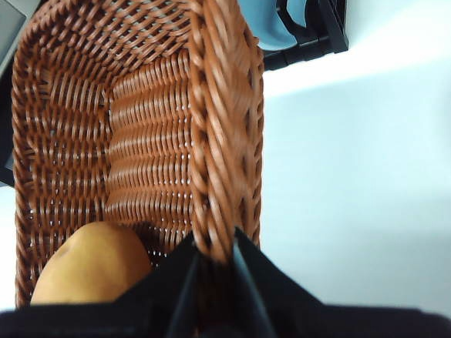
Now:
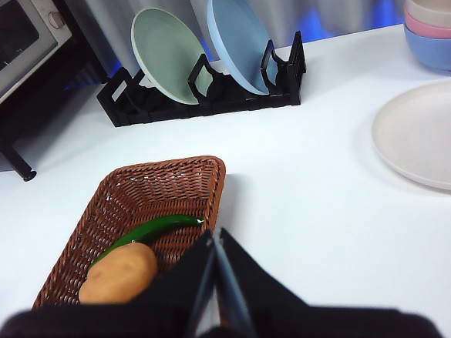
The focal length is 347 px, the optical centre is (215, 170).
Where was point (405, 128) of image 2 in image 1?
out of view
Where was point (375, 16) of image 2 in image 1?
out of view
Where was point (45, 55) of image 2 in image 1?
[13, 39]
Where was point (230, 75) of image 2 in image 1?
hidden
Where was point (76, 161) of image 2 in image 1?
hidden
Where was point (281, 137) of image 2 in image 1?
[322, 113]
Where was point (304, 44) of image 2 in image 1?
out of view
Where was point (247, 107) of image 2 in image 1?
[269, 65]
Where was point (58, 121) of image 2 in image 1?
hidden
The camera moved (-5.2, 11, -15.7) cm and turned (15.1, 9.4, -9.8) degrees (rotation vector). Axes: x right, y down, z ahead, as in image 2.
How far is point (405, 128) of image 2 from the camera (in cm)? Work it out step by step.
Same point in image 1: out of view, so can't triangulate
Depth ≈ 47.7 cm
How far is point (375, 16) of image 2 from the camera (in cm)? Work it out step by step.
Same point in image 1: out of view, so can't triangulate
Depth ≈ 70.4 cm
